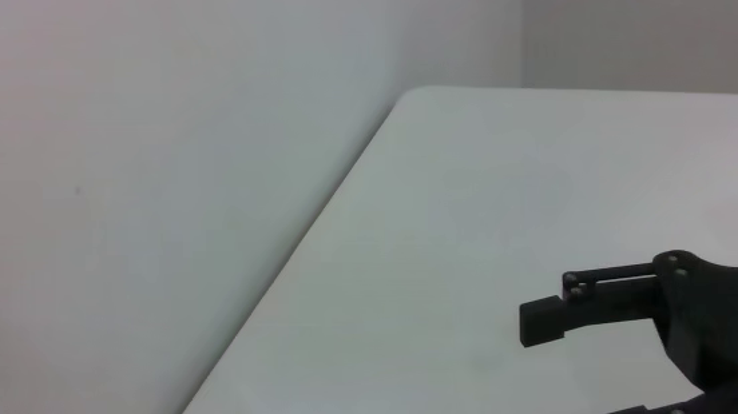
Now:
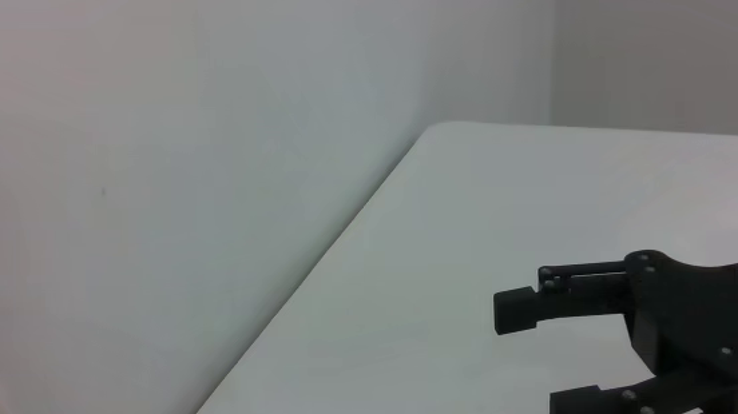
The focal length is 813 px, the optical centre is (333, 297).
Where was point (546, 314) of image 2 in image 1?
[574, 323]
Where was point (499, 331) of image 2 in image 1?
[524, 343]
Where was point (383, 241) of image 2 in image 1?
[374, 229]
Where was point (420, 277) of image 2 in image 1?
[417, 266]
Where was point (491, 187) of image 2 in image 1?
[480, 166]
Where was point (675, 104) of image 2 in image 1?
[651, 62]
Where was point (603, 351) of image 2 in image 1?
[612, 337]
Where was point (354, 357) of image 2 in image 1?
[357, 356]
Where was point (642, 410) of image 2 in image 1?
out of view
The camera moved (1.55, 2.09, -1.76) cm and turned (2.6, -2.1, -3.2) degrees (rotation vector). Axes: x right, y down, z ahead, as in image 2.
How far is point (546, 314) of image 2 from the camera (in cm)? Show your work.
Match in image 1: (574, 323)
Lens distortion: small
Corrected for the turn = (574, 323) rotated by (-2.6, 2.1, 3.2) degrees = (605, 375)
Parallax in y = 375 - 314 = 61 px
Pixels from centre = 375 - 297 = 78 px
Depth = (focal length * move down - pixels from centre * move ahead) / parallax = (813 * 2.09 - 78 * (-1.76)) / 61 = (1699.17 - (-137.28)) / 61 = 1836.45 / 61 = 30.1 cm
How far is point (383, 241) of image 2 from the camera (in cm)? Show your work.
Match in image 1: (374, 229)
Lens distortion: small
Corrected for the turn = (374, 229) rotated by (-2.6, 2.1, 3.2) degrees = (406, 269)
Parallax in y = 269 - 241 = 28 px
Pixels from centre = 269 - 297 = -28 px
Depth = (focal length * move down - pixels from centre * move ahead) / parallax = (813 * 2.09 - (-28) * (-1.76)) / 28 = (1699.17 - 49.28) / 28 = 1649.89 / 28 = 58.9 cm
